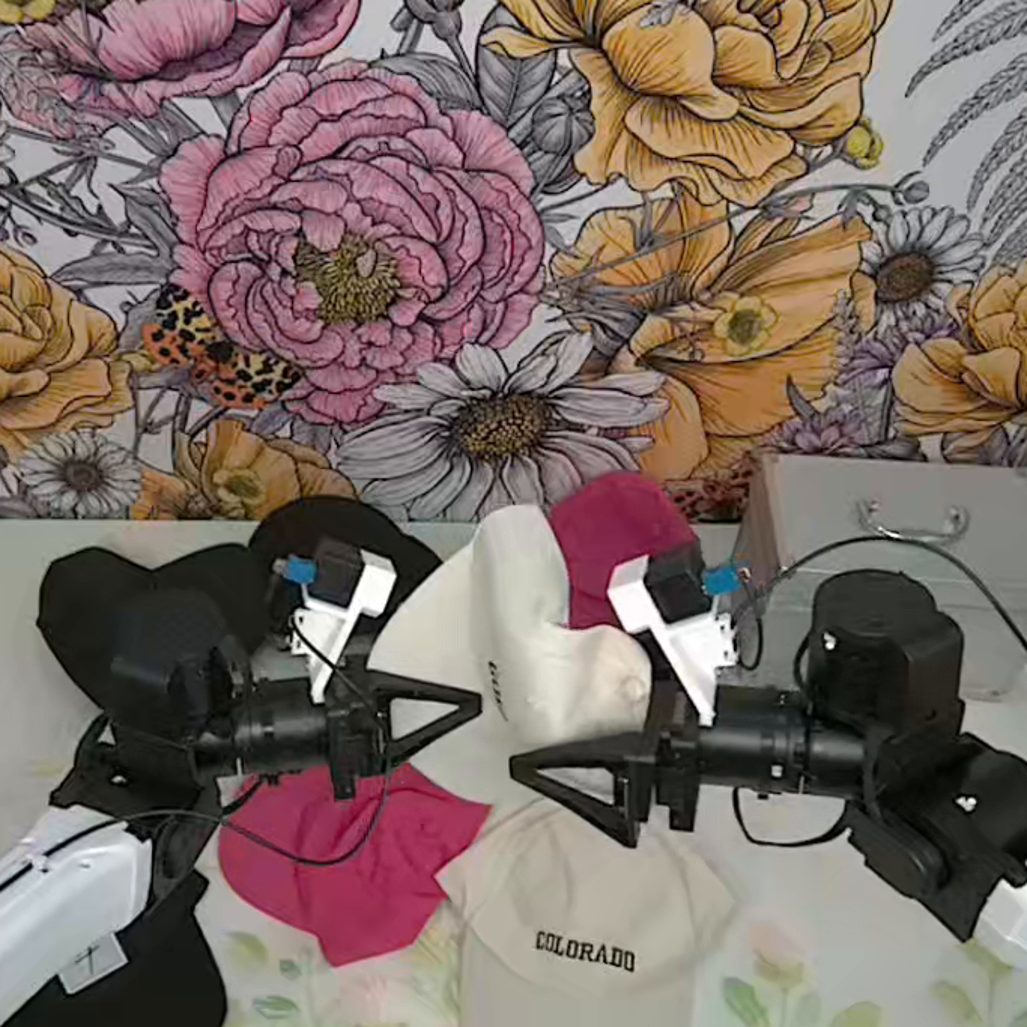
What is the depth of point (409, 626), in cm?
70.6
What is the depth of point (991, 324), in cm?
108.4
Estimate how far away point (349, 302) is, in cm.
106.3
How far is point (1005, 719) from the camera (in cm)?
109.9
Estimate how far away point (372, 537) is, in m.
1.244
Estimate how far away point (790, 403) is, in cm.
115.3
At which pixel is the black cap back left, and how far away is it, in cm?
(80, 599), 112.3 cm
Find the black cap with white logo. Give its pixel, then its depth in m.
(133, 1006), 0.886 m
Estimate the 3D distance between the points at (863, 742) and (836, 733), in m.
0.031
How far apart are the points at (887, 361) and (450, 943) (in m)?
0.701
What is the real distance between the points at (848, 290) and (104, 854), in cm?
84.6
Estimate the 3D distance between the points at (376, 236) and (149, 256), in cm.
20.4
